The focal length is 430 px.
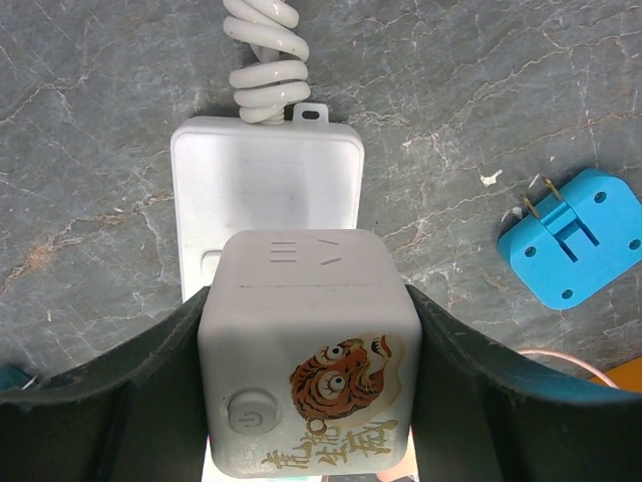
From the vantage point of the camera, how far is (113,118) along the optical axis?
194 millimetres

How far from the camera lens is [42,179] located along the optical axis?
0.203m

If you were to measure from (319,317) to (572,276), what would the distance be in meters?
0.176

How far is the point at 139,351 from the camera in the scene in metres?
0.091

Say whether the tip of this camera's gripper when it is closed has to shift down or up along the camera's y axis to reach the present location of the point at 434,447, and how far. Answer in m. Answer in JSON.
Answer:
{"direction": "down", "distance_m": 0.031}

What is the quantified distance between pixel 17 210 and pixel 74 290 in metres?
0.049

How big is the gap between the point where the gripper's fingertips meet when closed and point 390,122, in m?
0.097

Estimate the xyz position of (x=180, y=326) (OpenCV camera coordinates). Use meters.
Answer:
(-0.035, 0.021, 0.106)

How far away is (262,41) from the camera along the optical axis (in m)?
0.159

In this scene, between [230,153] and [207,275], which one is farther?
[207,275]

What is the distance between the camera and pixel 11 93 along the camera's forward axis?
187 millimetres

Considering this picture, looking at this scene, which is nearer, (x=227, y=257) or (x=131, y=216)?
(x=227, y=257)

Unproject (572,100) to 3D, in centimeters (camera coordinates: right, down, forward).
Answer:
(11.7, -6.5, 20.1)

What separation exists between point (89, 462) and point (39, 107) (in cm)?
18.2

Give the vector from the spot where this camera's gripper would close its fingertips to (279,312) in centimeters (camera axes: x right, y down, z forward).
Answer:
(-0.7, -0.2, -4.6)

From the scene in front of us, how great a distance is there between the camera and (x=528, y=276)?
0.221 metres

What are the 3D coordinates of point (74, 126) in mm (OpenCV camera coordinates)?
(-111, -52, 194)

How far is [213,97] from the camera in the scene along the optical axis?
19.2 cm

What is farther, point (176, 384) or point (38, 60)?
point (38, 60)

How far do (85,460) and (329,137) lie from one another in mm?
139

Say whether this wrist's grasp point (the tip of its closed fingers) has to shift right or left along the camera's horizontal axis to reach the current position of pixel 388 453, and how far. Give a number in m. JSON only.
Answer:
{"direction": "right", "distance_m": 0.022}

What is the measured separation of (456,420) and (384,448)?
0.120ft

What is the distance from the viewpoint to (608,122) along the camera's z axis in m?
0.206

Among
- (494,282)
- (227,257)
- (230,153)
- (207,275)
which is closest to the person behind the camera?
(227,257)

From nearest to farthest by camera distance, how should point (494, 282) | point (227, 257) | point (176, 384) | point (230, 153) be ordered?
point (176, 384)
point (227, 257)
point (230, 153)
point (494, 282)

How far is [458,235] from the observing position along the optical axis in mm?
227

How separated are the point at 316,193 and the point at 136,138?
8.8 cm
